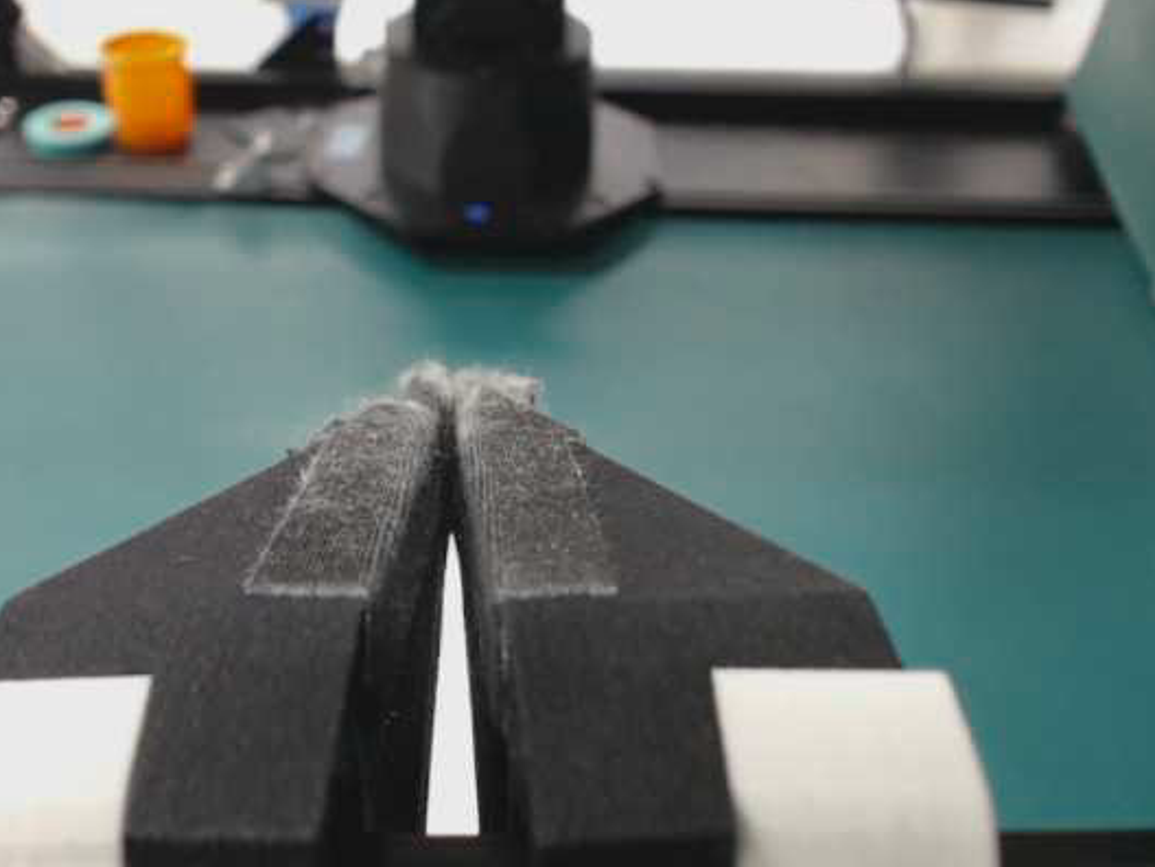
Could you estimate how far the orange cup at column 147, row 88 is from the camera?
88.3 centimeters
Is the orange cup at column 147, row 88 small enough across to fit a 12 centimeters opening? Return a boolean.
true
